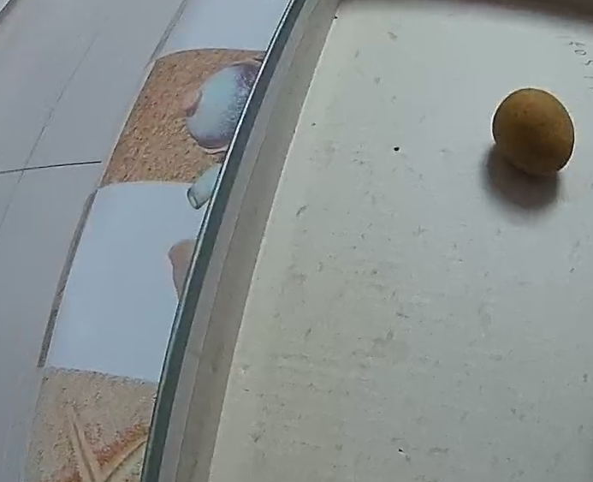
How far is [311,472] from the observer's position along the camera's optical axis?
0.126 m

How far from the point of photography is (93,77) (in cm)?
110.7

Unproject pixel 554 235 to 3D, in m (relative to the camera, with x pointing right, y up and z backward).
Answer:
(0.075, 0.005, -0.143)

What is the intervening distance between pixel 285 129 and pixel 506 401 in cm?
10.7

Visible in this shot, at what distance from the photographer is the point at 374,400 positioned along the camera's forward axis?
131mm

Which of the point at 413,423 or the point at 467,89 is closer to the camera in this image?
the point at 413,423

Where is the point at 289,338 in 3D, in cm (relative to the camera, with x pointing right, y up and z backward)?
(-0.2, -2.7, -14.4)

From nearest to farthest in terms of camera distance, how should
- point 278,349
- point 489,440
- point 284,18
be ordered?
point 489,440
point 278,349
point 284,18

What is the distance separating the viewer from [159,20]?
1153 millimetres

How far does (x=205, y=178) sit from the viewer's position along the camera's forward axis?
0.175 meters

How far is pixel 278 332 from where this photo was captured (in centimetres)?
14.5

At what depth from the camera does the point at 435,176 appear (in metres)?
0.159

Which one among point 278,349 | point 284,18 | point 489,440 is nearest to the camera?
point 489,440

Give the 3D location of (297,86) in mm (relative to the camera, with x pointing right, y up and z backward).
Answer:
(-1, 53, -176)

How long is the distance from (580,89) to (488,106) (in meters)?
0.038

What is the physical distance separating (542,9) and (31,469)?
25.3 cm

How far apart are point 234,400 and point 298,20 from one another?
0.122 metres

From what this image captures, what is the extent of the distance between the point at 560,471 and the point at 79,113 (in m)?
1.145

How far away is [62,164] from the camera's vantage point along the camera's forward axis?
999 millimetres

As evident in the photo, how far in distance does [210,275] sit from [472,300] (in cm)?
7.0

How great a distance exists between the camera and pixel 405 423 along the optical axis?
0.414 feet

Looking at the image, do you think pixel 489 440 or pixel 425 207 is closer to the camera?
pixel 489 440
